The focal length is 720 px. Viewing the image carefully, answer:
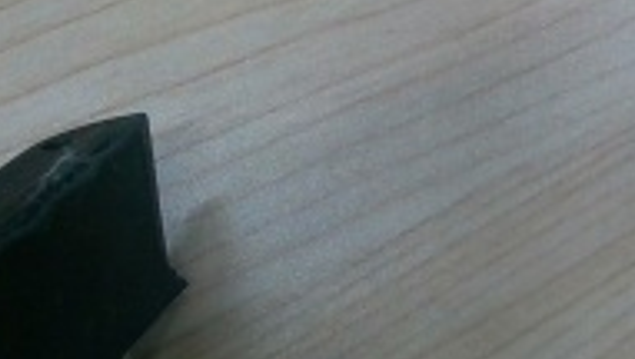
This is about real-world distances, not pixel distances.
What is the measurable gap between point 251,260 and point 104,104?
0.111ft

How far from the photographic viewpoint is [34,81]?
4.61 inches

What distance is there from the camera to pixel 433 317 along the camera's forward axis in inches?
3.73

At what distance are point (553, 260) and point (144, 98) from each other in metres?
0.06

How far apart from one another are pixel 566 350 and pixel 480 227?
20 millimetres

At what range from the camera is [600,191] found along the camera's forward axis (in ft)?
0.32

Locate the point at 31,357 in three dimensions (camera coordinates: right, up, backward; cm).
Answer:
(-2.4, -1.5, -6.9)

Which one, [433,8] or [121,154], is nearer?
[121,154]

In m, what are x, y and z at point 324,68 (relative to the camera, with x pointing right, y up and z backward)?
(0.001, 0.017, -0.110)

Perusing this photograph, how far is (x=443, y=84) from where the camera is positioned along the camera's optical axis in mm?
106

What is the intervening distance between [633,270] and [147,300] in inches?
2.39

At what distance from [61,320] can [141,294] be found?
0.01 m

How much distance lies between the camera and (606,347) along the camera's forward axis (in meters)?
0.09

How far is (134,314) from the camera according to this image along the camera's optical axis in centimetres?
8.4

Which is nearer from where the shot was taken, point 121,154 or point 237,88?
point 121,154

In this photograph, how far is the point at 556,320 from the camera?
3.61 inches

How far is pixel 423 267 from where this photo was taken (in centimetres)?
9.7

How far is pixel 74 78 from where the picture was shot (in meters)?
0.12

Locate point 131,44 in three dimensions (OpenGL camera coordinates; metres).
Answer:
(-0.028, 0.021, -0.117)

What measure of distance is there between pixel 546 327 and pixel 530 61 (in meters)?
0.04
